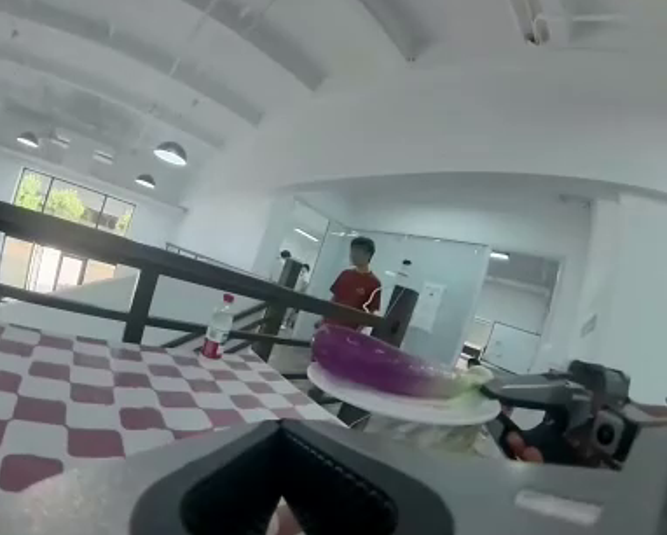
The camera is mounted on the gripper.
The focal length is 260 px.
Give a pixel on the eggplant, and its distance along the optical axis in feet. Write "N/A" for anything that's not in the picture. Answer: (381, 366), 0.7 feet
